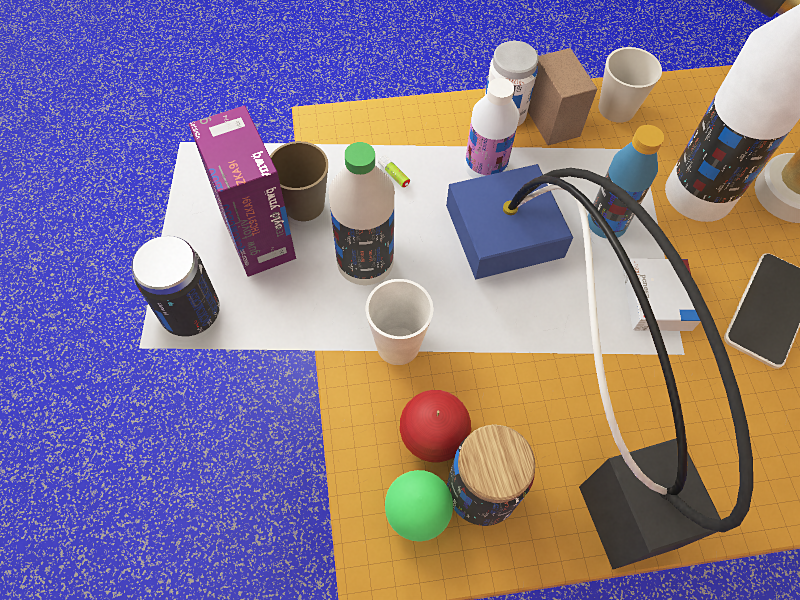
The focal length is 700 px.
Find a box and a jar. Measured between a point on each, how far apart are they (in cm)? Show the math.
Box: at (245, 188), depth: about 70.0 cm
Jar: at (491, 474), depth: about 61.6 cm
Difference across the image: about 35.6 cm
Depth difference = 70.0 - 61.6 = 8.4 cm
Straight-line distance = sqrt(difference across the image^2 + depth difference^2) = sqrt(35.6^2 + 8.4^2) = 36.6 cm
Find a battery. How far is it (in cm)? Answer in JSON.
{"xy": [394, 171], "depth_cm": 89.7}
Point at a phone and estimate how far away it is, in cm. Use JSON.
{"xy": [768, 312], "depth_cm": 81.6}
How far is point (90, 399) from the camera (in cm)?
149.9
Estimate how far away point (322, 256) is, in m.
0.851
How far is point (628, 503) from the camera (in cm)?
60.7
